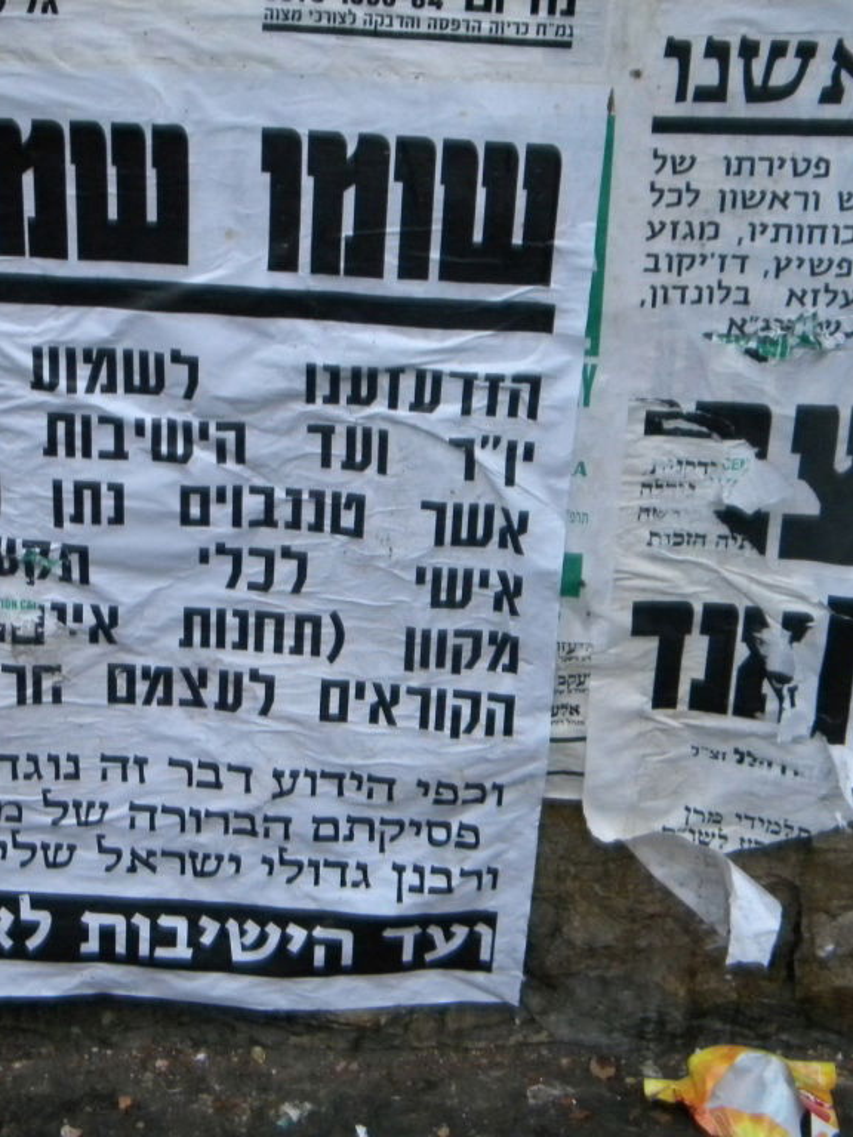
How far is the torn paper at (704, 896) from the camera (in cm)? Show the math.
Opposite edges: (652, 833), (766, 966)
Physical size: about 12.9 cm
Apparent size = sqrt((766 - 652)^2 + (966 - 833)^2) = 175 px
Focal length: about 2060 px
Distance from the camera = focal length * physical size / apparent size = 2060 * 12.9 / 175 = 151.9 cm
